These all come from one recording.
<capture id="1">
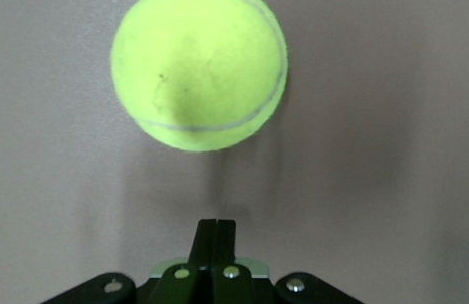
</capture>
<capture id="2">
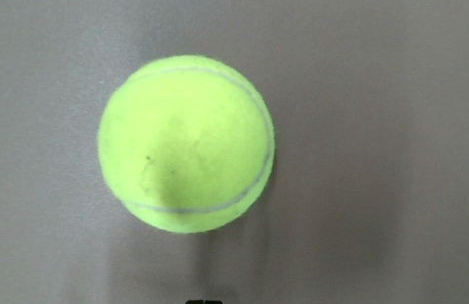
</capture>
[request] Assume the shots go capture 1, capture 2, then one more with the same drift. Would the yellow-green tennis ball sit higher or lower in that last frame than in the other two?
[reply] Lower.
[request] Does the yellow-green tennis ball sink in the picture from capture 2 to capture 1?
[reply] No.
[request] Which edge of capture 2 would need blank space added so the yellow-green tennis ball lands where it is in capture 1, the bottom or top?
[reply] Bottom.
